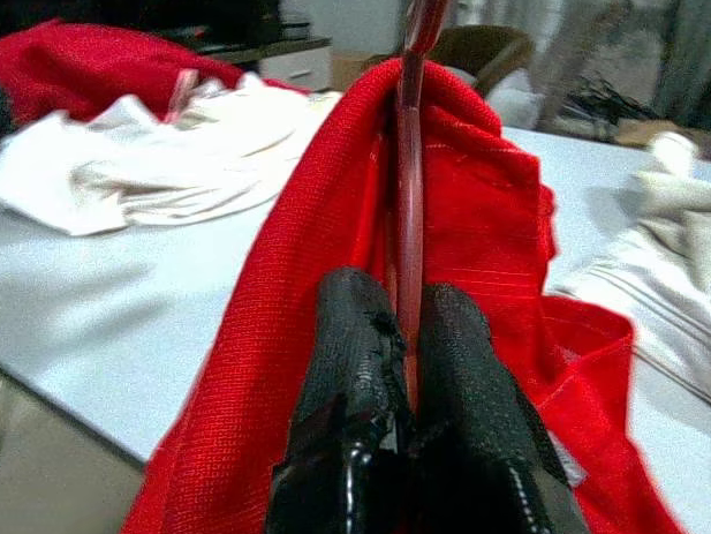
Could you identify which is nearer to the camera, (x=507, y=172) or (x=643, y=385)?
(x=507, y=172)

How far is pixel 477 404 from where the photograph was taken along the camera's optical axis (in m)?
0.062

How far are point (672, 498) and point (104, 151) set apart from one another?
18.47 inches

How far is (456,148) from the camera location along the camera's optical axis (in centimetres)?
12.6

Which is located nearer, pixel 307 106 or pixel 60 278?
pixel 60 278

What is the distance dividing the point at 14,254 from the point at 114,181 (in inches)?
3.77

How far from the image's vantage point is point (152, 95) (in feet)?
1.514

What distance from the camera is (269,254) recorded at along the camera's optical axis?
10.1 centimetres

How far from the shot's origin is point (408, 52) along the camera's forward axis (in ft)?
0.344

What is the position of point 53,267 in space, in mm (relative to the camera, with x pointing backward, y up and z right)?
(-354, 0, -232)

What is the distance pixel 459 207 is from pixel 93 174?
1.256 feet

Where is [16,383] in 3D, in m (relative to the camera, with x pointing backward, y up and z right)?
(-0.266, -0.067, -0.194)

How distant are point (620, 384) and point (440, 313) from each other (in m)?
0.206

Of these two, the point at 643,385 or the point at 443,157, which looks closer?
the point at 443,157

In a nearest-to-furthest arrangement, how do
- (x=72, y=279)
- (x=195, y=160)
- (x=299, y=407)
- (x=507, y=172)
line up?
(x=299, y=407) < (x=507, y=172) < (x=72, y=279) < (x=195, y=160)

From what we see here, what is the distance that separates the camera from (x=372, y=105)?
121 millimetres

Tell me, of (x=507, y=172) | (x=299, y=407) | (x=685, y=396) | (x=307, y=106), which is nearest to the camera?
(x=299, y=407)

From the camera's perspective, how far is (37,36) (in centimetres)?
41.4

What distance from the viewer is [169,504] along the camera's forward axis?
0.079 m

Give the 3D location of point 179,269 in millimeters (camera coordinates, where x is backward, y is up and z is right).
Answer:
(-354, -2, -135)

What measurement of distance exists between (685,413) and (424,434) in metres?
0.252

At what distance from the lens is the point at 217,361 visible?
0.089m

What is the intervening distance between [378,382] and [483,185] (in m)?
0.081
